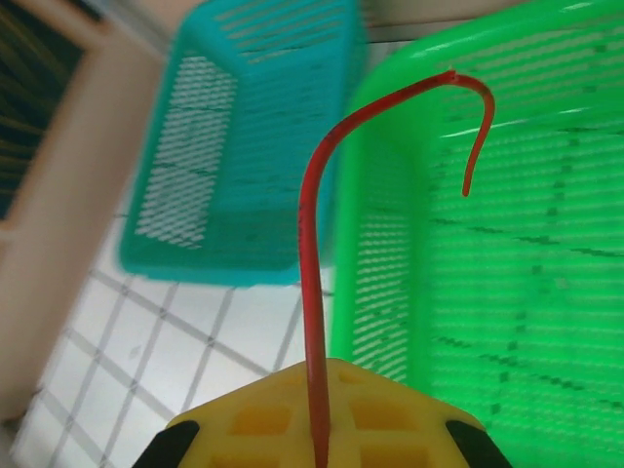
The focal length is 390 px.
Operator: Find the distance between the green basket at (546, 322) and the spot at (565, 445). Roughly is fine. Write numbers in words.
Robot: eight centimetres
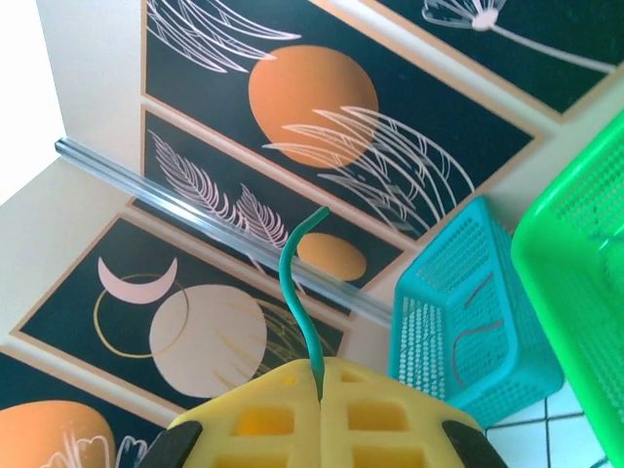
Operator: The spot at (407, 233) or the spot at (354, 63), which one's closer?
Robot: the spot at (354, 63)
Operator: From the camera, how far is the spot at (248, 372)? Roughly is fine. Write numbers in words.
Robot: eighty-four centimetres
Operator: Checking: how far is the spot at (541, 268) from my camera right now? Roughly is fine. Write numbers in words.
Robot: forty-six centimetres
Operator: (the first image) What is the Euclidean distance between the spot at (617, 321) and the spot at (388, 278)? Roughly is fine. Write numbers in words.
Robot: sixteen centimetres
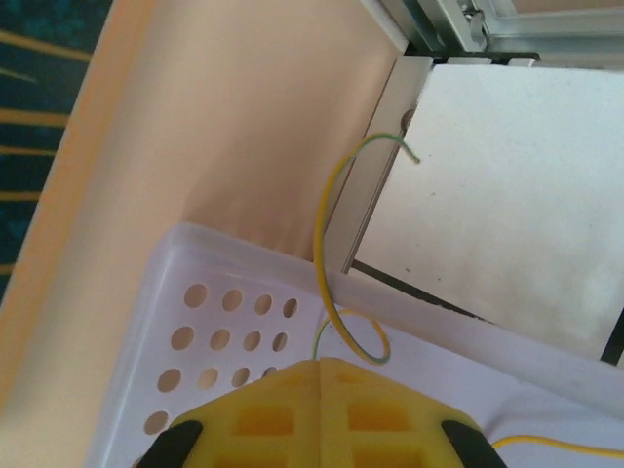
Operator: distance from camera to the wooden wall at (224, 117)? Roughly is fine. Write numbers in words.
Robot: fifteen centimetres
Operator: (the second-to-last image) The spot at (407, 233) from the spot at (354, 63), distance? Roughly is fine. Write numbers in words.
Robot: thirty-six centimetres
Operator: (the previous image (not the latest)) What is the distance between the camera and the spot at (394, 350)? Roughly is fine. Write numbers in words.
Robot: sixty-six centimetres
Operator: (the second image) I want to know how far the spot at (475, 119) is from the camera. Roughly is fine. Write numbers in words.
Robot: fifty-six centimetres
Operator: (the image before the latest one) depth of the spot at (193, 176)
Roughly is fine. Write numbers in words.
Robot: eighty-eight centimetres
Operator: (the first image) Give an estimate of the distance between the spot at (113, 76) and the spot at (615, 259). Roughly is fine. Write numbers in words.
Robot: seventy-five centimetres
